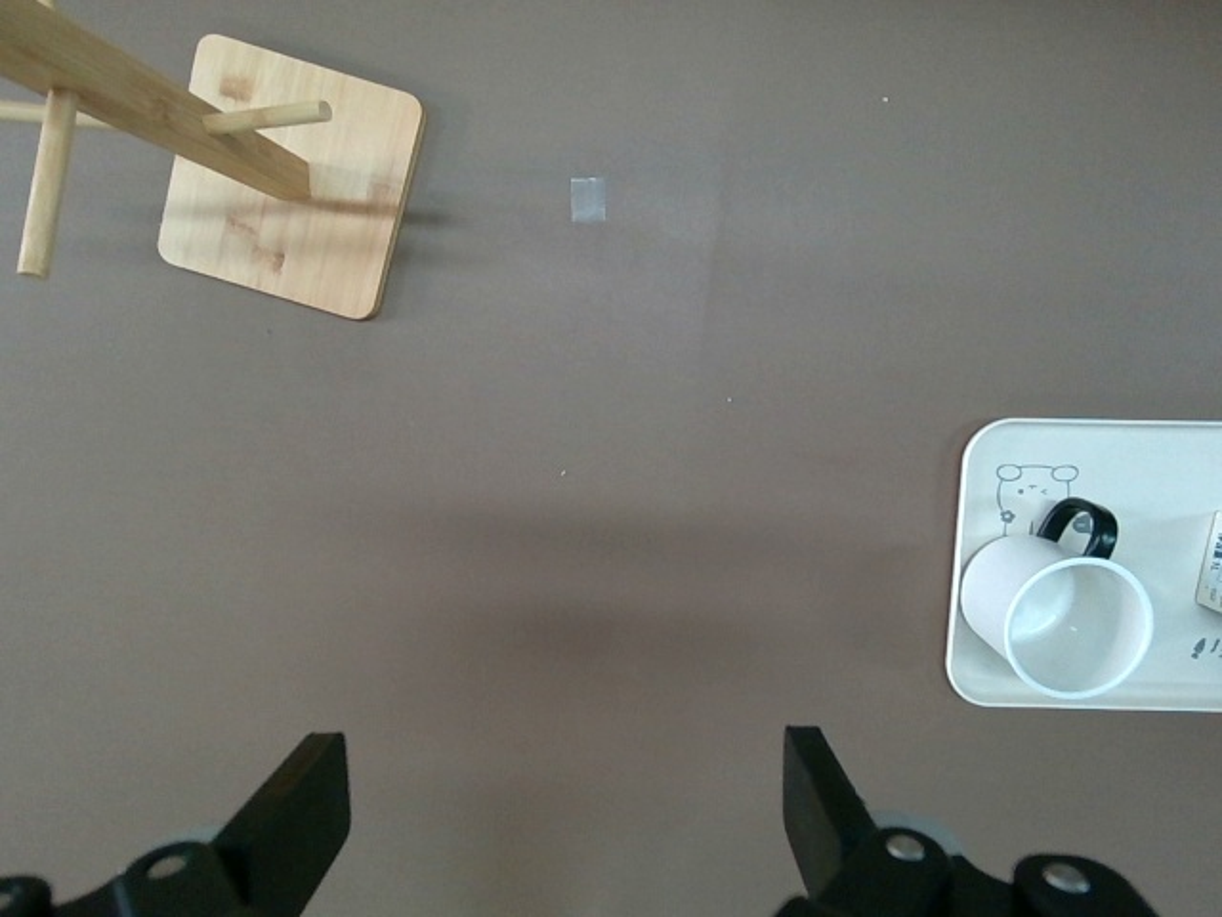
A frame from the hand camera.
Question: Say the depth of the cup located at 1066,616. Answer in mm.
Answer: Around 533 millimetres

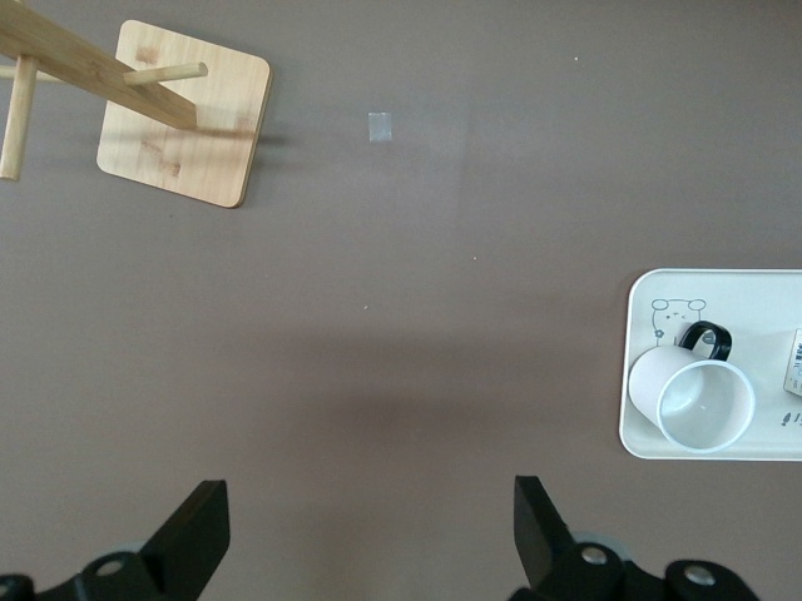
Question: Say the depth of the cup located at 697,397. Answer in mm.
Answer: Around 532 millimetres

